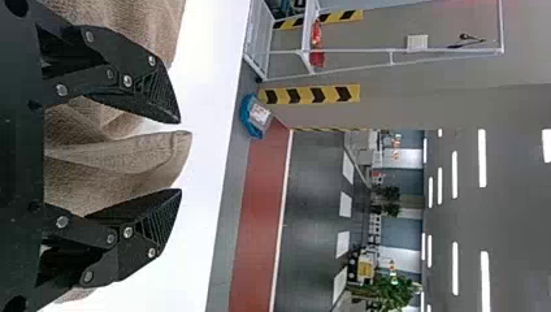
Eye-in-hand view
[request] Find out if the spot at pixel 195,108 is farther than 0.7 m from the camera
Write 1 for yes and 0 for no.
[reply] 0
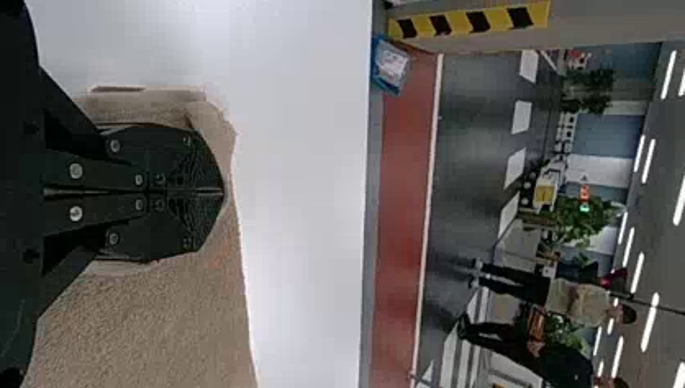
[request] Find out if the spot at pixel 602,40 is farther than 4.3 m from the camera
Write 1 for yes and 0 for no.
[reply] 0
